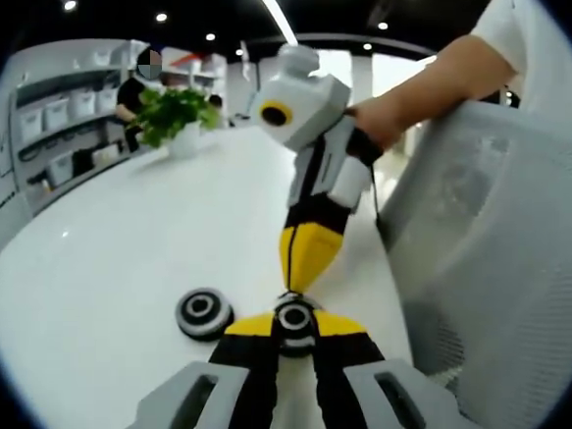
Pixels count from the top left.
(1) How far is the spot at column 152, row 299 from me, looking through this camera?
Solution: 15.2 cm
(2) distance from camera to the spot at column 231, row 261?
Solution: 20.1 cm
(3) At what distance from the camera does the spot at column 394, row 133 appear?
Solution: 18.9 cm
(4) I want to know how far the spot at column 236, row 315 is from the camera.
Solution: 14.4 cm
